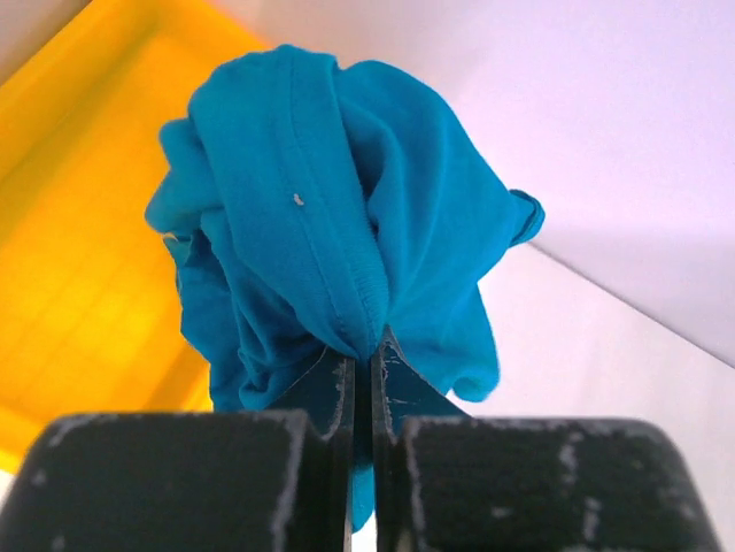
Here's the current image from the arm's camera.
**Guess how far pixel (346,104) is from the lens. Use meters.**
Roughly 0.130 meters.

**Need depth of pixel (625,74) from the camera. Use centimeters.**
Roughly 30.0 centimeters.

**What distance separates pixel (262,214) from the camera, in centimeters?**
Roughly 11.7 centimeters.

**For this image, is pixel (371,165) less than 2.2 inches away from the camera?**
No.

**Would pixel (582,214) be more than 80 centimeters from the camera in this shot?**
No.

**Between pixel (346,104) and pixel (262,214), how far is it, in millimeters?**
Roughly 42 millimeters.

